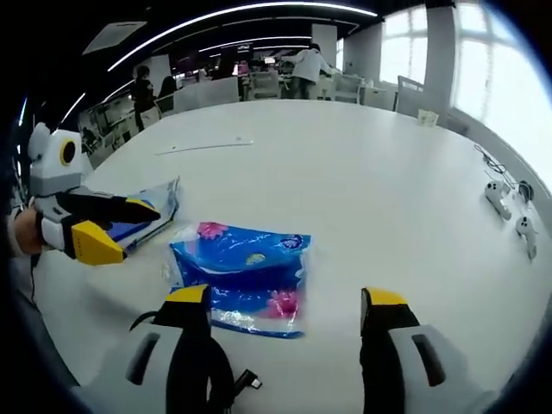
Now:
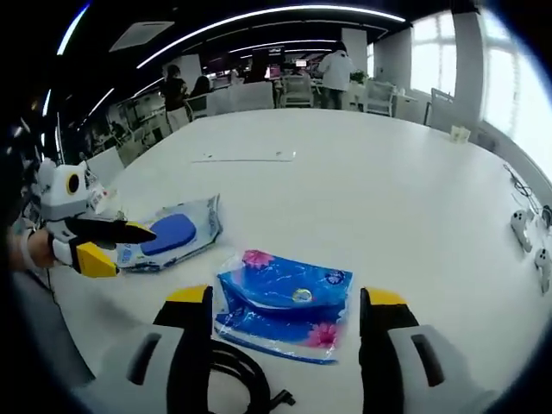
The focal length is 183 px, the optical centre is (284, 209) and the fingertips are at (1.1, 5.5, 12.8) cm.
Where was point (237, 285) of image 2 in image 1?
[190, 255]
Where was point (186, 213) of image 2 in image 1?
[148, 198]
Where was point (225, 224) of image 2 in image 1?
[183, 203]
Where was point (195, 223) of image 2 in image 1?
[155, 206]
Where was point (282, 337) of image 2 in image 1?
[239, 308]
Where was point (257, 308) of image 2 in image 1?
[209, 275]
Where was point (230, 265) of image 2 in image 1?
[184, 236]
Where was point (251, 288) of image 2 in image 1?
[204, 256]
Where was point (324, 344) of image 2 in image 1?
[286, 314]
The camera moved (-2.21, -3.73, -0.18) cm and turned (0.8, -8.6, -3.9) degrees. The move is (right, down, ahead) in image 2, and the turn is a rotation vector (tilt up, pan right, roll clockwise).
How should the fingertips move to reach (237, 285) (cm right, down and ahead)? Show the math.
In image 1: (190, 255)
Lens distortion: too large to triangulate
Depth by eye ~ 16.8 cm
Right of the camera ~ -4.7 cm
Down from the camera ~ 7.7 cm
From the fingertips = (right, down, depth) - fingertips = (-4.7, 7.7, 16.8) - (1.1, 5.5, 12.8) = (-5.8, 2.2, 4.0) cm
Would the fingertips close on that exact spot? no
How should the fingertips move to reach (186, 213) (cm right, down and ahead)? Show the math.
In image 1: (148, 198)
Lens distortion: too large to triangulate
Depth by eye ~ 28.3 cm
Right of the camera ~ -17.0 cm
Down from the camera ~ 0.6 cm
From the fingertips = (right, down, depth) - fingertips = (-17.0, 0.6, 28.3) - (1.1, 5.5, 12.8) = (-18.1, -4.9, 15.5) cm
Would the fingertips close on that exact spot? no
